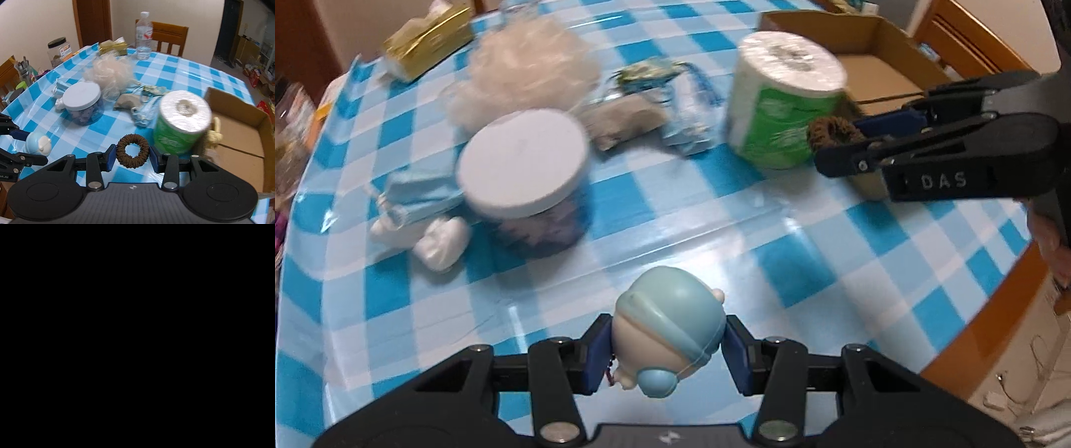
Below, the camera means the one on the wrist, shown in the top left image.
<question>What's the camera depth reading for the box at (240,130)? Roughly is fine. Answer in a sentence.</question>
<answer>From the viewpoint of this photo, the box at (240,130) is 28 cm away.</answer>
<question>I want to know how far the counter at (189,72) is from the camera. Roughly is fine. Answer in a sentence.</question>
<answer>The distance between the lens and the counter at (189,72) is 48 cm.</answer>
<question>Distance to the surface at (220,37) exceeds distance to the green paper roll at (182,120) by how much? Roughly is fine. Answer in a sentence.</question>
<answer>Measured from the camera, the surface at (220,37) sits behind the green paper roll at (182,120) by 225 cm.</answer>
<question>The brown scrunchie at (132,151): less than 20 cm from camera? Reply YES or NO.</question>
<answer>NO.</answer>
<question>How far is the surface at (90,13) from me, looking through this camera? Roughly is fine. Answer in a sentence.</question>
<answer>The surface at (90,13) has a depth from the camera of 156 cm.</answer>
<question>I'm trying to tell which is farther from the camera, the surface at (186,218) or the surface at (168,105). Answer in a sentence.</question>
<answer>Given the surface at (186,218) and the surface at (168,105), the farther one from the lens is the surface at (168,105).</answer>
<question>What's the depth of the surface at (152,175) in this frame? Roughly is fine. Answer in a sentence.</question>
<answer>The range from the camera to the surface at (152,175) is 24 cm.</answer>
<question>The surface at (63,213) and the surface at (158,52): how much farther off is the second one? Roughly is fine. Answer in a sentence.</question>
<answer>The surface at (158,52) sits deeper in the scene than the surface at (63,213), by 57 cm.</answer>
